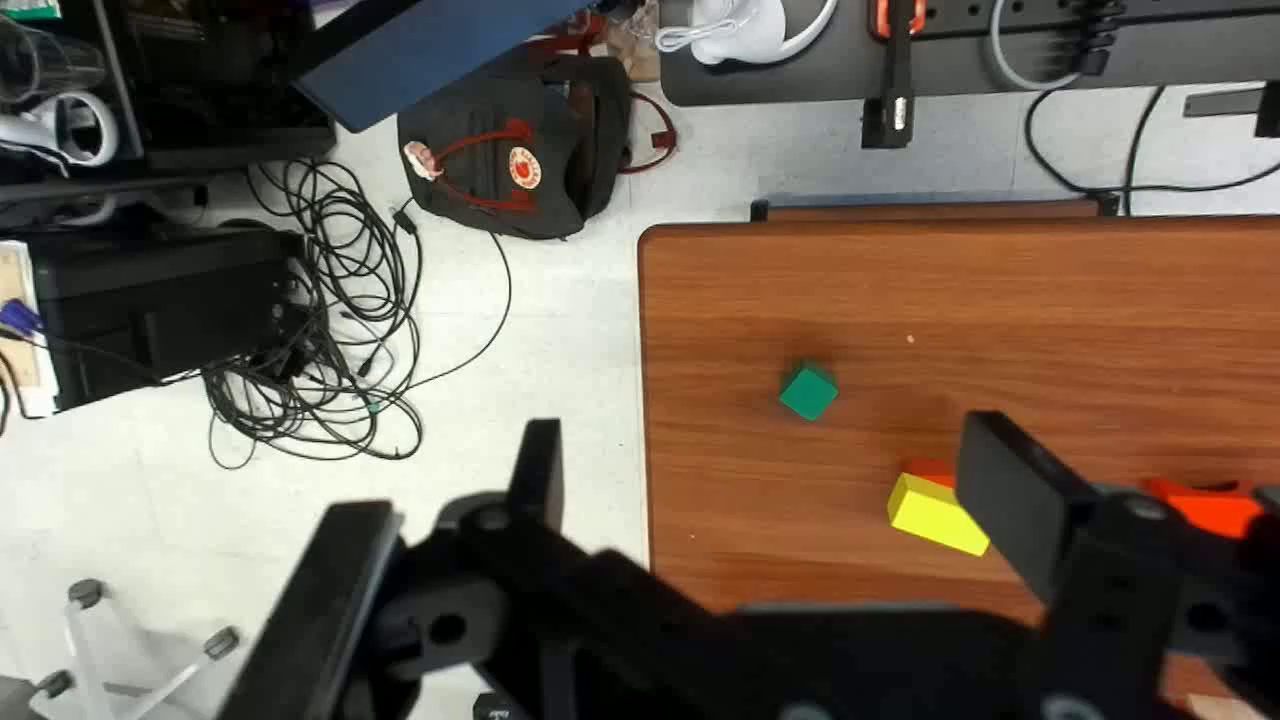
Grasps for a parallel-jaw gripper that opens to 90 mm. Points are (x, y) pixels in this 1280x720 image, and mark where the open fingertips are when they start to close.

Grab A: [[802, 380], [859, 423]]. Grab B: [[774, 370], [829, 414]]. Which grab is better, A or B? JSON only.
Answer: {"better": "B", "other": "finger_hits_object"}

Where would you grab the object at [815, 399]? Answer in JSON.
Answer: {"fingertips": [[780, 362], [838, 404]]}

